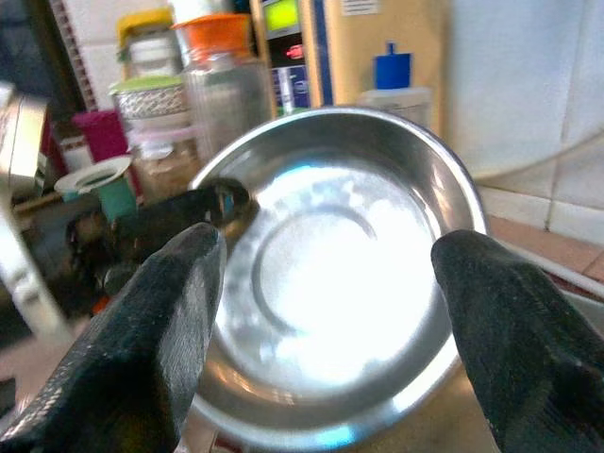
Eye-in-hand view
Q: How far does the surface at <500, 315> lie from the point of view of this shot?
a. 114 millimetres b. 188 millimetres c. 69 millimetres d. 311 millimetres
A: c.
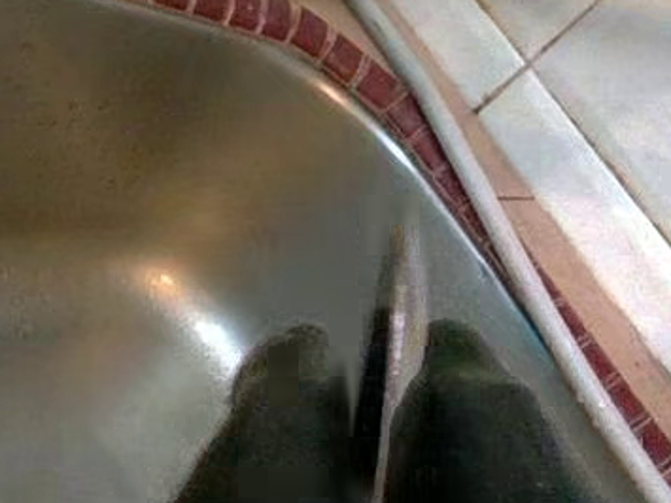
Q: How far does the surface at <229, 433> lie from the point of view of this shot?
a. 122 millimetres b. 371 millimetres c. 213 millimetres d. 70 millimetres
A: d.
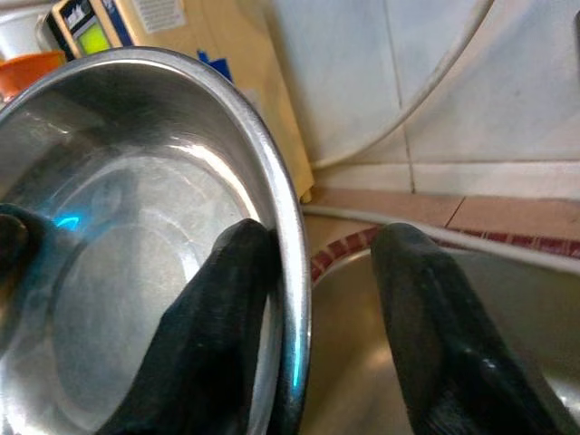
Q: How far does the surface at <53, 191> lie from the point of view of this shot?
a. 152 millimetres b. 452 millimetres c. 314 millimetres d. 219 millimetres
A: a.
